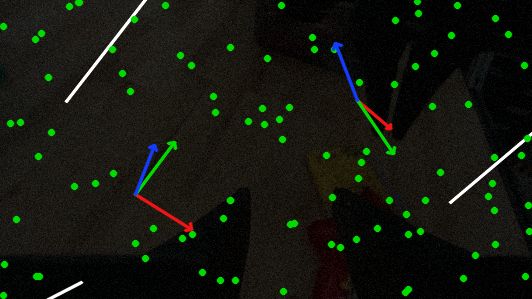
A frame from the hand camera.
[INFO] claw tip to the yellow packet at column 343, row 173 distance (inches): 6
